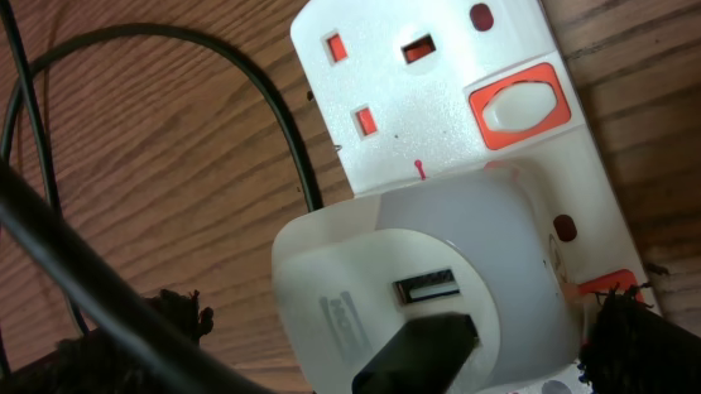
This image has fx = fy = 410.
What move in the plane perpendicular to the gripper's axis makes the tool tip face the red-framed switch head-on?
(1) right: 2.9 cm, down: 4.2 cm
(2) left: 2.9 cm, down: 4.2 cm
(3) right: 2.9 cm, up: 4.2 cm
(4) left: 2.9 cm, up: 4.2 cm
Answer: 3
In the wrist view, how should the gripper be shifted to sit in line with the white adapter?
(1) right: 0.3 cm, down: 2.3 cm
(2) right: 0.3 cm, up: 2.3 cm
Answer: 2
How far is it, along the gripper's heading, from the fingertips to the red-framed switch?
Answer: 2.4 cm
